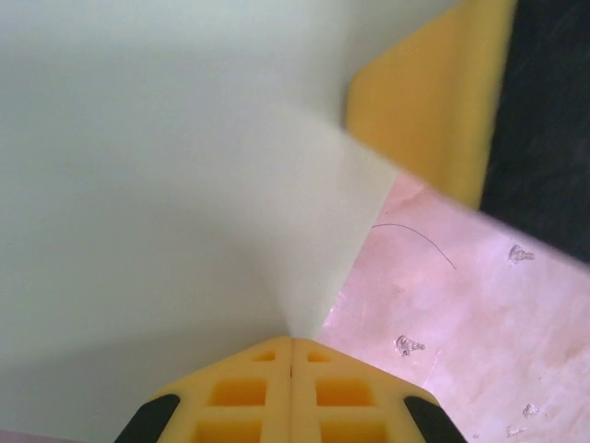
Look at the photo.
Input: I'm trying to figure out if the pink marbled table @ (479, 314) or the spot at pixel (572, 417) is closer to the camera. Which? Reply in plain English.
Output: The pink marbled table @ (479, 314) is nearer.
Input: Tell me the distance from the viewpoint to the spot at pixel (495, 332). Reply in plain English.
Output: The depth is 0.13 m.
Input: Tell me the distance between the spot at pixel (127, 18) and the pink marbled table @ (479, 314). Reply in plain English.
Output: Looks like 0.13 m.
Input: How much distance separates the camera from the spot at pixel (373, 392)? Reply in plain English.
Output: 0.07 m.
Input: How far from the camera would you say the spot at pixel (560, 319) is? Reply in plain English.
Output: 0.14 m or so.
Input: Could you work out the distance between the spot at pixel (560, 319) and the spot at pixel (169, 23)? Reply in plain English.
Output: Best guess: 0.17 m.
